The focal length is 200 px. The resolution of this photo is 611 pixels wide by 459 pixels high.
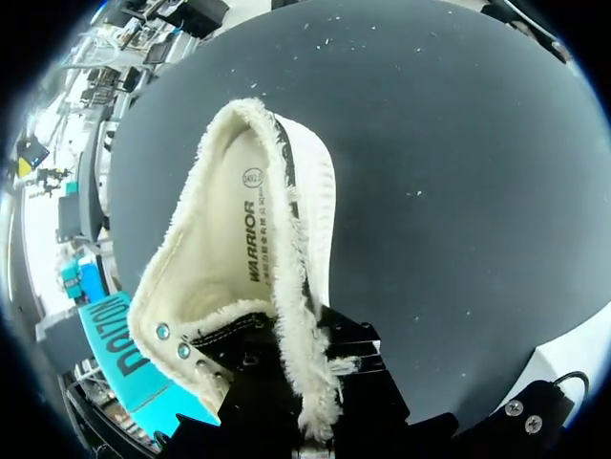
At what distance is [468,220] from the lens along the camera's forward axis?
0.106 m

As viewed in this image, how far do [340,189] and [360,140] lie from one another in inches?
1.44

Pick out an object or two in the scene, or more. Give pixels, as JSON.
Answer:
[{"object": "shoe", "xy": [243, 259]}]

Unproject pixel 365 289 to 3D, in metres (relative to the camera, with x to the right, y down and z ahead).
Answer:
(0.036, 0.037, 0.136)

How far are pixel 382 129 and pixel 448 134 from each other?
0.154 ft

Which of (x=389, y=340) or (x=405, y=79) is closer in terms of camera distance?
(x=405, y=79)

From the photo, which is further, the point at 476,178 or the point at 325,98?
the point at 325,98

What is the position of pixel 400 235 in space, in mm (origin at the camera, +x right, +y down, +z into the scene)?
(56, -1, 123)

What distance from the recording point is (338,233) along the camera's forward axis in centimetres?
13.5

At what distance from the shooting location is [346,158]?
0.125 m

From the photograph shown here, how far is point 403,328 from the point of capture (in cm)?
13.2

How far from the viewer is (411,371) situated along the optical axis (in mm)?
134

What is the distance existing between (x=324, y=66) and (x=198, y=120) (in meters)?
0.136

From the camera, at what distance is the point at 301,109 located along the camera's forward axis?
0.127 metres

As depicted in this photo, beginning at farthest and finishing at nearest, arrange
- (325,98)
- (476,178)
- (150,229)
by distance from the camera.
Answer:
(150,229), (325,98), (476,178)

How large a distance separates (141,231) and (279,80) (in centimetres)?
28.3

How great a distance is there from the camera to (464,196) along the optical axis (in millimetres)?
104

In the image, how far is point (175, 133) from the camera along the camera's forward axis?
17.2 centimetres
